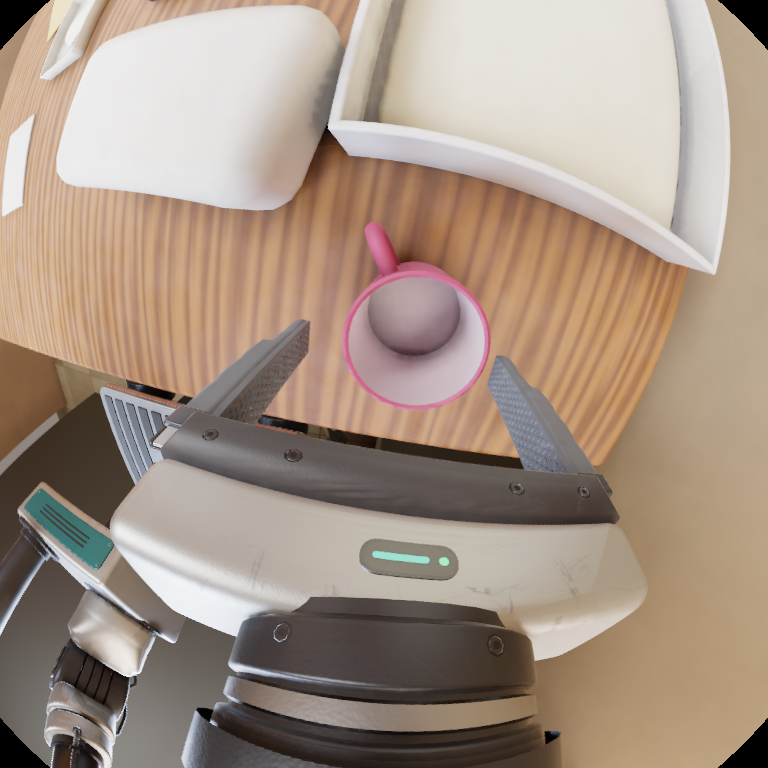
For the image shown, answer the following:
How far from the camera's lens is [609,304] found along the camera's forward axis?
244 mm

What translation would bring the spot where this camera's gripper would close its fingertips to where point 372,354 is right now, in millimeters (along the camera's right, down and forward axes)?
(-21, -2, 38)

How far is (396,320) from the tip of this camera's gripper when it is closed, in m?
0.07

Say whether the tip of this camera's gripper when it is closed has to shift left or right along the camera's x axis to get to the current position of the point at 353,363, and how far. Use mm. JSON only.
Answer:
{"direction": "left", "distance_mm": 32}

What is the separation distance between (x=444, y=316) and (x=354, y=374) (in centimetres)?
11.0

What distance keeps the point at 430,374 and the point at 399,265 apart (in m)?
0.09

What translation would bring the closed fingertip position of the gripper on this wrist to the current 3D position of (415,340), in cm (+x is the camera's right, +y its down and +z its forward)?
(1.6, -1.8, 6.8)

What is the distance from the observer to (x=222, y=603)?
41mm

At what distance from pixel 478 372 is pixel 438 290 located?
0.10 m

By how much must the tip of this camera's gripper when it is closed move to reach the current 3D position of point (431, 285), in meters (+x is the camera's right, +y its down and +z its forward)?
(0.028, -0.063, 0.044)

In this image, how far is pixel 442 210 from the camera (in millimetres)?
225

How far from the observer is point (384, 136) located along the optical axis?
0.483ft

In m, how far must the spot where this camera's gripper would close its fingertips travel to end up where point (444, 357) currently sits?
0.06

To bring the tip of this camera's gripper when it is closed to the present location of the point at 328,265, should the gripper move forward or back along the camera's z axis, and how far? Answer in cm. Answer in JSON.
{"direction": "forward", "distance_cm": 4.7}

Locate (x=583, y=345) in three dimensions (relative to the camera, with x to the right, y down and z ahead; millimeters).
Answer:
(205, -40, 268)

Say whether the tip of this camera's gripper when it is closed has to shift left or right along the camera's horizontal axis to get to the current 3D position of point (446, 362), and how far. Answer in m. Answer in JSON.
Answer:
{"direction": "right", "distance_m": 0.039}

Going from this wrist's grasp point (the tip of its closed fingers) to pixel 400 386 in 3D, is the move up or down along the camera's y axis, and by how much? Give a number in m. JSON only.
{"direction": "down", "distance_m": 0.023}

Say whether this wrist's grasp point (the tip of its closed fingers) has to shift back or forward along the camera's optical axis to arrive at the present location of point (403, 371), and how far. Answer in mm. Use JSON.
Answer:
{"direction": "forward", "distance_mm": 46}

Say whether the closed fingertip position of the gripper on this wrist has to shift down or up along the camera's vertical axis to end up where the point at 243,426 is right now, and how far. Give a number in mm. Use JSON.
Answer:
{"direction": "down", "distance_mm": 33}

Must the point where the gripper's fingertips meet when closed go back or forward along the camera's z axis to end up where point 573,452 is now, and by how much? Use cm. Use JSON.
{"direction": "back", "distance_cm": 9.8}
